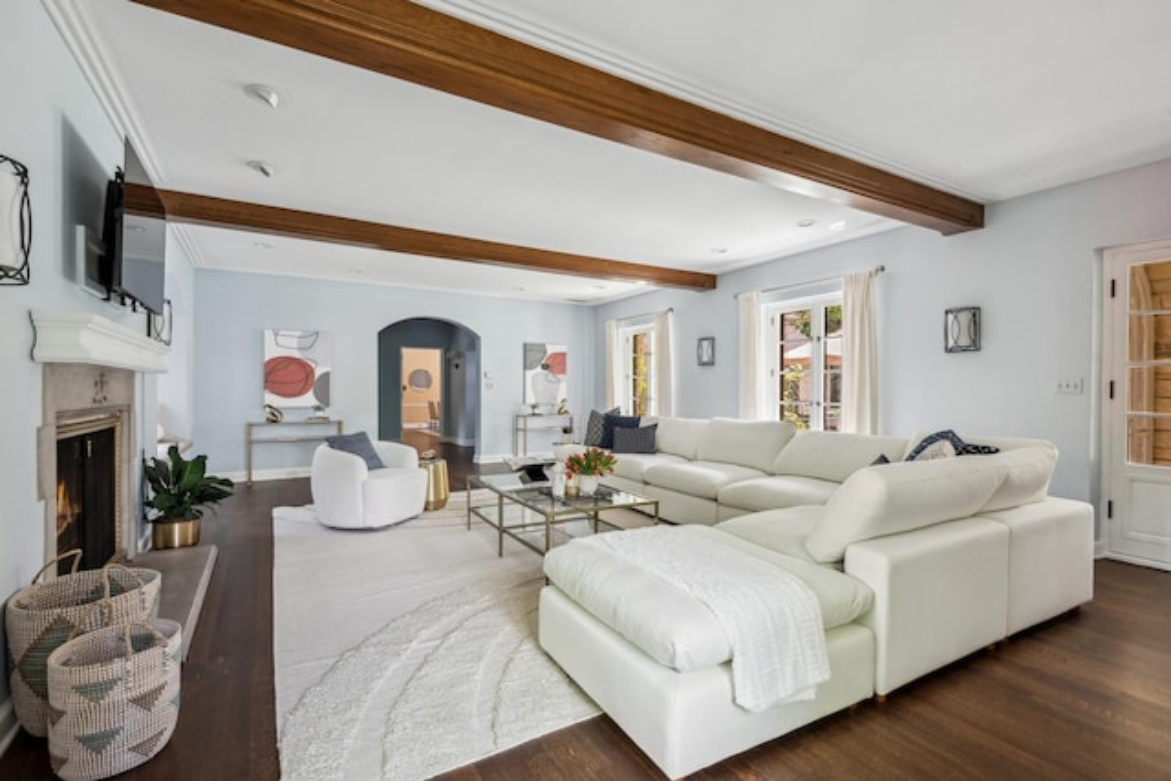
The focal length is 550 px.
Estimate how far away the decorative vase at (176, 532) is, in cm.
358.6
